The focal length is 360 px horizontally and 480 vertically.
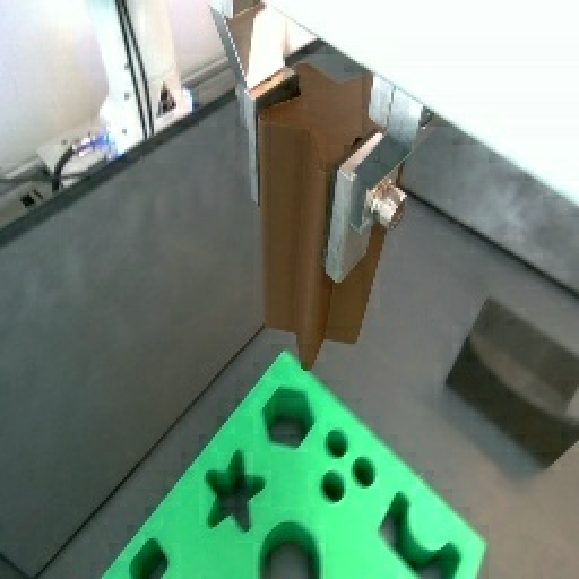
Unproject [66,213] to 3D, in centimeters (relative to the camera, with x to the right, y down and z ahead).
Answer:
(-21.7, -5.9, 35.3)

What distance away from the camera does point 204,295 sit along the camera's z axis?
429mm

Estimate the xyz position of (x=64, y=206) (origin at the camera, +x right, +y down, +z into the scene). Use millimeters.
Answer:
(-219, -64, 352)

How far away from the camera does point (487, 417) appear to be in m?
0.410

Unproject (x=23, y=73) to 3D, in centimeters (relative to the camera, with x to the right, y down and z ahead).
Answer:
(-52.3, -33.2, 70.9)

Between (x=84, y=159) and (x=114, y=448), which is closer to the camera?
(x=114, y=448)

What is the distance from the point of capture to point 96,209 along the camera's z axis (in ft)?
1.208

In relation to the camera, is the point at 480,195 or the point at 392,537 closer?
the point at 392,537

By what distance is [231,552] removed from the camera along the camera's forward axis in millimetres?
296

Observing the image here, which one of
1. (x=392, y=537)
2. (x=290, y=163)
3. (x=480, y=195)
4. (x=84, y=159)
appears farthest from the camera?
(x=84, y=159)

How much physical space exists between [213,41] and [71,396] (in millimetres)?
883

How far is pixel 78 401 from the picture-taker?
1.152ft

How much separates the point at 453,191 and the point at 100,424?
1.854 feet

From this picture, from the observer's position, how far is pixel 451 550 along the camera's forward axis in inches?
11.93

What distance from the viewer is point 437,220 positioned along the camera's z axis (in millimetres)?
589

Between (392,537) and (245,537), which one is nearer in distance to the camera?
(245,537)

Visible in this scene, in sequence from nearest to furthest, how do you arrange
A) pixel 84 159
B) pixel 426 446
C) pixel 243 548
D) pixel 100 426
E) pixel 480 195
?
pixel 243 548
pixel 100 426
pixel 426 446
pixel 480 195
pixel 84 159

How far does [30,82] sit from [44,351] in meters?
0.606

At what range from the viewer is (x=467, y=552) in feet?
0.970

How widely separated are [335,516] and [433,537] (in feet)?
0.274

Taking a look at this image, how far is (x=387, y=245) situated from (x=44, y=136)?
75.5 centimetres

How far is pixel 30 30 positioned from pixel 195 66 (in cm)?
39.4

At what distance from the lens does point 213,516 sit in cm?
32.1
